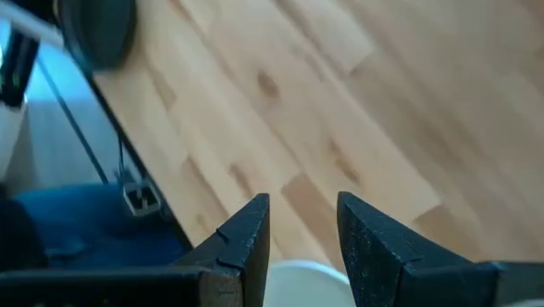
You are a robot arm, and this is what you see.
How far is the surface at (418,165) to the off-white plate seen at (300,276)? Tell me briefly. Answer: 18 cm
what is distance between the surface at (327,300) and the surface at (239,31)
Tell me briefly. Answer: Approximately 32 cm.
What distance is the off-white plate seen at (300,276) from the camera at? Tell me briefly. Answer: About 34 cm from the camera.
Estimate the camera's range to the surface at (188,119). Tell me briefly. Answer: Roughly 42 cm from the viewpoint.
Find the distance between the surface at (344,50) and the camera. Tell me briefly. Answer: Somewhere near 29 cm.
